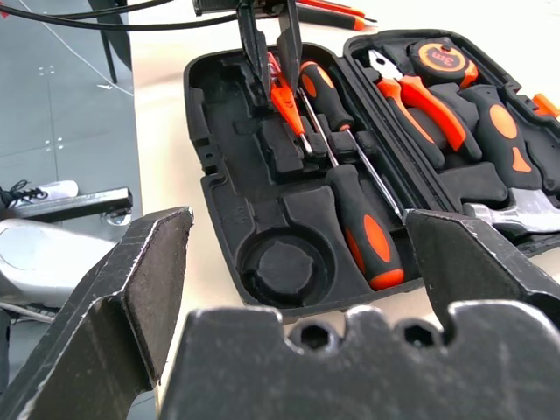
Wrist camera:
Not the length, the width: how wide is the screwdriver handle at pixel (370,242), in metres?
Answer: 0.023 metres
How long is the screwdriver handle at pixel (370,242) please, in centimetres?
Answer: 8.7 centimetres
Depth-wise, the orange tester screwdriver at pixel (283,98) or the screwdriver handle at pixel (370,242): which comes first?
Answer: the screwdriver handle
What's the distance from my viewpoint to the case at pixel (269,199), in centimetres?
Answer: 24.6 centimetres
